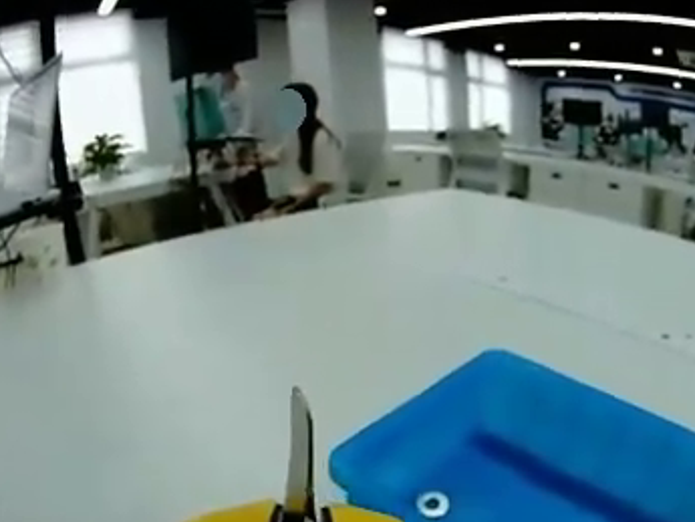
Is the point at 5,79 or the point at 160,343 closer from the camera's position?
the point at 160,343

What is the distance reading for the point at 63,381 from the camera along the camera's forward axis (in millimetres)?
270

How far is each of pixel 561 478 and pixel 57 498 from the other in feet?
0.876

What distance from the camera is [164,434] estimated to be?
0.225 m

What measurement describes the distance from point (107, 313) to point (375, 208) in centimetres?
58.9

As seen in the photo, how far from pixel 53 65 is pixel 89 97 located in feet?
13.034

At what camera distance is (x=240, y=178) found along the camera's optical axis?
2375 millimetres

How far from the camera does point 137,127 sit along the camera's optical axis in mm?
4026

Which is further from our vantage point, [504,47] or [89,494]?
[504,47]

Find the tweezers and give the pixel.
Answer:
(301, 456)

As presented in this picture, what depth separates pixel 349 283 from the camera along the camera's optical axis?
1.520ft

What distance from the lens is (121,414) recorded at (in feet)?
0.789

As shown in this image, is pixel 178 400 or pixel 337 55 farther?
pixel 337 55

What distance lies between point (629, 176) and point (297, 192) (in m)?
1.969

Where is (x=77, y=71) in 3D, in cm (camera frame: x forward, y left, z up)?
(345.6, 269.3, 205.3)

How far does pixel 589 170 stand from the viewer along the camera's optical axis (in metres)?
2.276

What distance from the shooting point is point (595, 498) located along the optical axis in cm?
16.2

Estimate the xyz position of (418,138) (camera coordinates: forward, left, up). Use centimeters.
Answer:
(565.2, -98.7, 168.7)
